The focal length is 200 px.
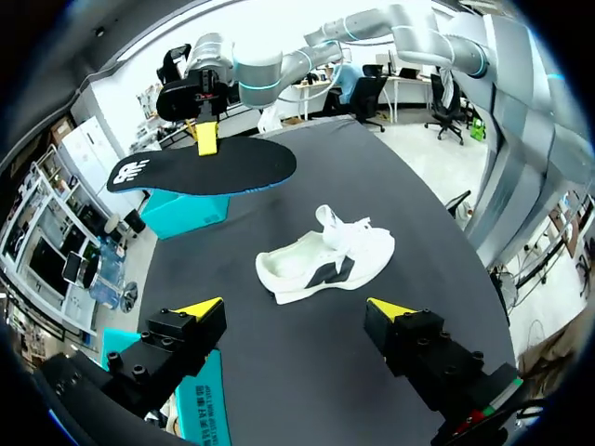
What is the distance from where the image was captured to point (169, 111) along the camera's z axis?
21.1cm

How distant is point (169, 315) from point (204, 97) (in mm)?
262

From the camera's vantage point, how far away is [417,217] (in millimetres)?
455

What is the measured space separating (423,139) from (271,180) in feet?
9.156

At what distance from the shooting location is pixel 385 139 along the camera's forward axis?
217.0 cm

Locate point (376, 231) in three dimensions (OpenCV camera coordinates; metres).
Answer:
(0.172, 0.008, 0.394)

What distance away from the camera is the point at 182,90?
0.192m

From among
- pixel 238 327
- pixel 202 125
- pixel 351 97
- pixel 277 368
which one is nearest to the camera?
pixel 202 125

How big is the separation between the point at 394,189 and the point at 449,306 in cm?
37.5

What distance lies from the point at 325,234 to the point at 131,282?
90.88 inches

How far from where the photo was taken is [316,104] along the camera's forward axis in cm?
275.2

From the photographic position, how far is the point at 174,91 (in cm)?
18.7

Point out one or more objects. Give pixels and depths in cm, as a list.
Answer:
- shoe [326,264]: 34.2 cm
- insole [201,168]: 19.1 cm

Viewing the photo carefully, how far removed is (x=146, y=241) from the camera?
1.938 m

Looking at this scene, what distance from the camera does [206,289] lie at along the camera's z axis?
1.481ft

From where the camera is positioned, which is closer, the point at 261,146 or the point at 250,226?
the point at 261,146

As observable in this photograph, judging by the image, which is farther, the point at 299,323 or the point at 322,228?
the point at 322,228

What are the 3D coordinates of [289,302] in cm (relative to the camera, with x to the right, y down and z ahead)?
(-1.4, 15.7, 39.4)
